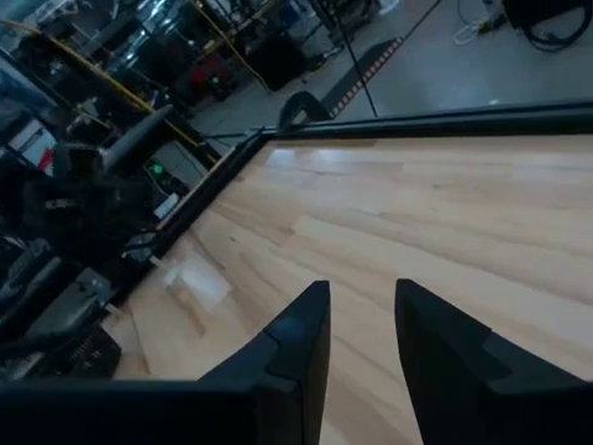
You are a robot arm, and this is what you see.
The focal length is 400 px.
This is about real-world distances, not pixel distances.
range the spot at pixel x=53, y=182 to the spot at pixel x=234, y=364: 0.666m
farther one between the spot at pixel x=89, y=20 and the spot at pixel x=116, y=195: The spot at pixel x=89, y=20
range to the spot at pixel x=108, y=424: 0.039m
